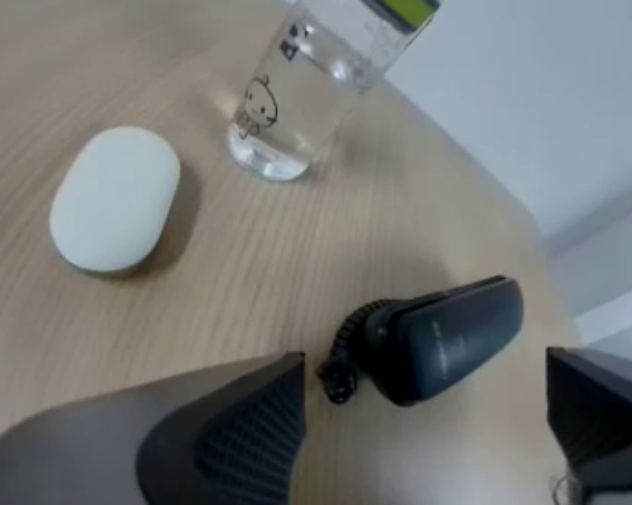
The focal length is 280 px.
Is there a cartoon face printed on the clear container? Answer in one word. Yes
Which one is deeper in the image, the surface at (190, 144) or the bottle @ (340, 32)? The surface at (190, 144)
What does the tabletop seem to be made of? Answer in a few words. Light wood or wood-look laminate
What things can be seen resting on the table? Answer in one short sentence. A clear bottle with a cartoon face, a white rounded object, and a dark case with a braided strap are on the table.
